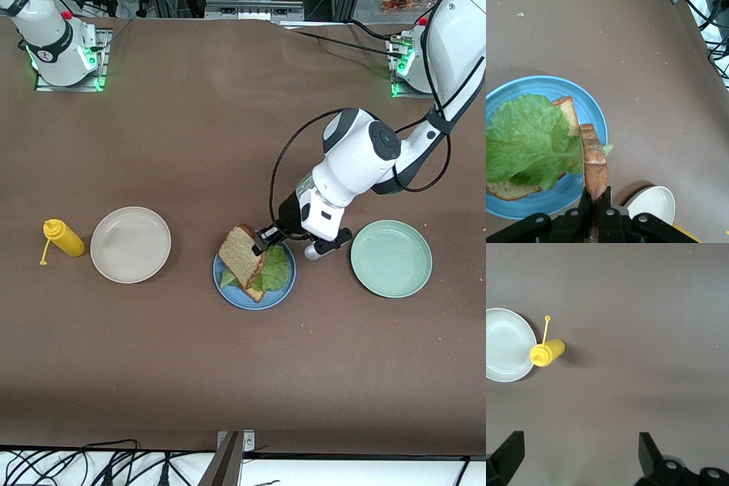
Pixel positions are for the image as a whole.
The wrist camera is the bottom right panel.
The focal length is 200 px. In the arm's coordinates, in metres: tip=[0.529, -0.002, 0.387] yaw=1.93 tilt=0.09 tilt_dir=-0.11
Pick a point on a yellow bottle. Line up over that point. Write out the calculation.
Yellow bottle: pixel (548, 353)
Spot straight below the gripper: (596, 360)
Gap right in the image ≈ -0.093 m
Gap up in the image ≈ 0.039 m
Image right, in the arm's axes = (cos(yaw), sin(yaw)) = (cos(1.93), sin(1.93)) = (-0.352, 0.936)
Image up, in the arm's axes = (-sin(yaw), cos(yaw)) = (-0.936, -0.352)
Move = gap right × image right + gap up × image up = -0.093 × (-0.352, 0.936) + 0.039 × (-0.936, -0.352) = (-0.004, -0.101) m
Goal = tip + move = (0.529, -0.002) + (-0.004, -0.101) = (0.525, -0.103) m
Length of the move = √((-0.004)² + (-0.101)²) = 0.101 m
Lined up before moving (within 0.02 m)? 0.101 ≥ 0.02, so no
